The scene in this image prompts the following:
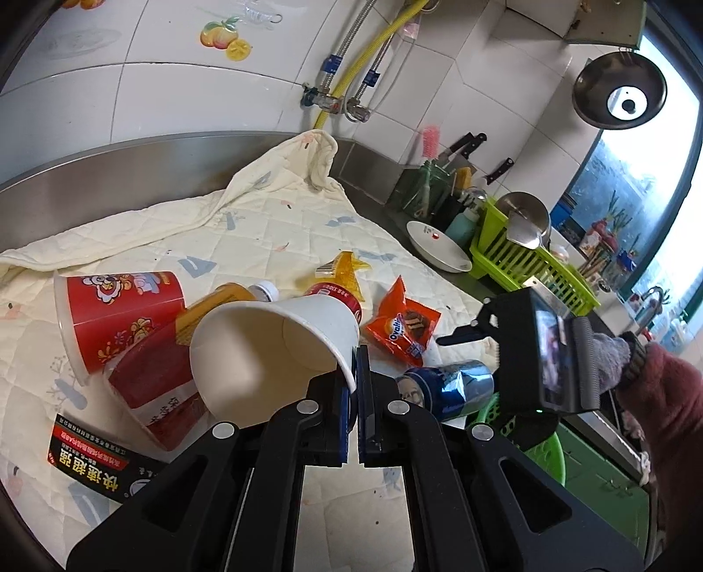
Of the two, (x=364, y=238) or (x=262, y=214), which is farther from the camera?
(x=364, y=238)

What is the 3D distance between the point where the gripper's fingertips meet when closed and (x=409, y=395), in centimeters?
12.4

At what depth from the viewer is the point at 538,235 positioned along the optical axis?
513 millimetres

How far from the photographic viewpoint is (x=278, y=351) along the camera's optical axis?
0.504 feet

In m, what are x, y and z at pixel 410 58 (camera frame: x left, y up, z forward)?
(-0.154, 0.609, 0.531)

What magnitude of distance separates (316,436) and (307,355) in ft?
0.30

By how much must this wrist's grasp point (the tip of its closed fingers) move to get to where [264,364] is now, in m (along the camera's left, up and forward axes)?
(0.050, -0.010, 0.012)

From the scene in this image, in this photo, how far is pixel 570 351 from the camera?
162 mm

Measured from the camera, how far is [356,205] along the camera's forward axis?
25.69 inches

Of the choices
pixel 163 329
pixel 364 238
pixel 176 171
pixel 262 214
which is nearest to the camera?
pixel 163 329

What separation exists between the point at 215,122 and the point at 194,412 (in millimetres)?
406

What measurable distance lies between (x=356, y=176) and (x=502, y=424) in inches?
28.25

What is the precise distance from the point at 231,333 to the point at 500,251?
62.6 cm

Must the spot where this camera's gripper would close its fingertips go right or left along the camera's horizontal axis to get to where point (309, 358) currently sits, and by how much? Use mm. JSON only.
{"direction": "left", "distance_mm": 27}

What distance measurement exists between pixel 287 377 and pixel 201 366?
5.4 cm

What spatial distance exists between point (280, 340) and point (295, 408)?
8.4cm

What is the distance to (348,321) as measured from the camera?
0.14 metres

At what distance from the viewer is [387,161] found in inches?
27.18

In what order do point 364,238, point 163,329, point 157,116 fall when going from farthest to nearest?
point 364,238
point 157,116
point 163,329

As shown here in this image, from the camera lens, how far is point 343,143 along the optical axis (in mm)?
671

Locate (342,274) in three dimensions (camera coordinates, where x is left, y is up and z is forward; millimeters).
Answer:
(12, 10, 294)

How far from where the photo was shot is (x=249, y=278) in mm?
314

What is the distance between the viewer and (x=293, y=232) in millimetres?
428

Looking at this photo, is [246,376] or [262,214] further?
[262,214]

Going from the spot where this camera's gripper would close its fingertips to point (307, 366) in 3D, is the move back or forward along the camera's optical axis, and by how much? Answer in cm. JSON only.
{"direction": "forward", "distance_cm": 3.0}

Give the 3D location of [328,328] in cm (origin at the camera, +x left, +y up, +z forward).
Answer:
(1.0, -1.7, 10.6)
